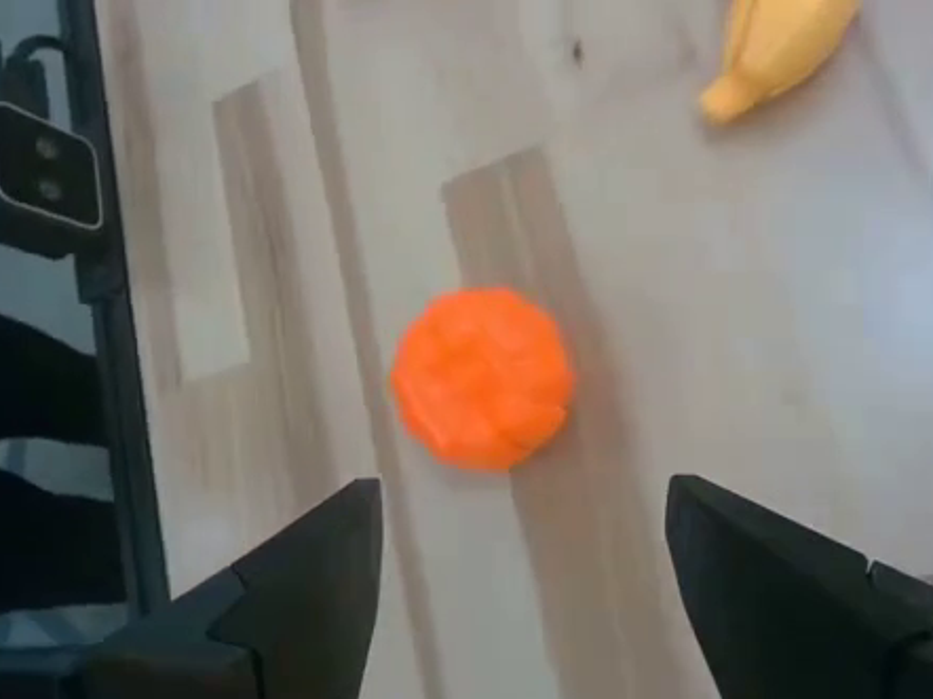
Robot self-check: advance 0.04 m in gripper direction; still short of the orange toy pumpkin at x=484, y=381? Yes
